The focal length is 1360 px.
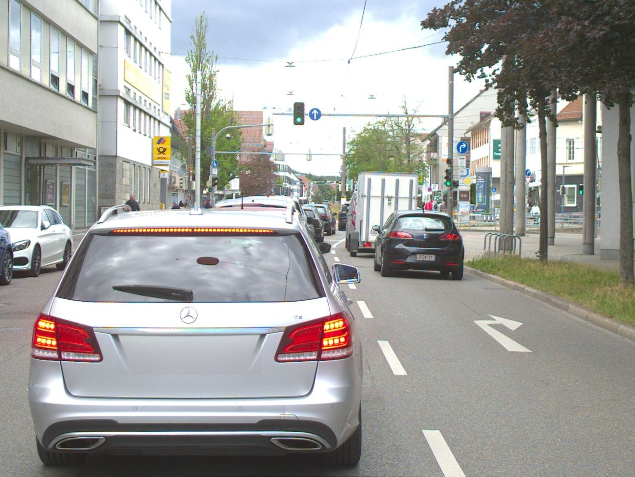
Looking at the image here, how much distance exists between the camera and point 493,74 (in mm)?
31629

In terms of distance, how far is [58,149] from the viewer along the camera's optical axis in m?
52.3

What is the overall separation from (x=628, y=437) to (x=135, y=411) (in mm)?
4110

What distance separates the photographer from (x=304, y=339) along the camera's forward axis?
679cm

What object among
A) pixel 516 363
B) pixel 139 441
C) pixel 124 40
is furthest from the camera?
pixel 124 40

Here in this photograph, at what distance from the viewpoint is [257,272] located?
679cm

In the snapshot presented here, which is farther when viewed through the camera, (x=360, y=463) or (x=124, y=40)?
(x=124, y=40)

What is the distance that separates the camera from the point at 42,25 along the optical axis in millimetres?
44993

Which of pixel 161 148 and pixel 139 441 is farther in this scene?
pixel 161 148

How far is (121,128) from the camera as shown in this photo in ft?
213

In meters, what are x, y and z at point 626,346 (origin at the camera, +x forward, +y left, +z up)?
(16.00, -3.62, -1.25)

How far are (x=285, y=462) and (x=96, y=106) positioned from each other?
49.1 metres

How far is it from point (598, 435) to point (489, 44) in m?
22.6

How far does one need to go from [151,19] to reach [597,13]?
177 ft

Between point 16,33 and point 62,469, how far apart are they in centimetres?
3516

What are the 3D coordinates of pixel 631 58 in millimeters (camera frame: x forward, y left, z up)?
(22258, -5121, 2916)

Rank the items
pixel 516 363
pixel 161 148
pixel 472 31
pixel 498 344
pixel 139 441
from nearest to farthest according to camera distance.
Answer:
pixel 139 441 → pixel 516 363 → pixel 498 344 → pixel 472 31 → pixel 161 148

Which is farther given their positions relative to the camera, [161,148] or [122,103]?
[161,148]

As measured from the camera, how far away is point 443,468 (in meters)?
8.03

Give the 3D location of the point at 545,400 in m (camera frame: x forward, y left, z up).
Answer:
(11.04, -1.85, -1.30)

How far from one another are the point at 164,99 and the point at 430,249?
171 ft

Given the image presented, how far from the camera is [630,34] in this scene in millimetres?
21330

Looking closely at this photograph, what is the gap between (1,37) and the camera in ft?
129
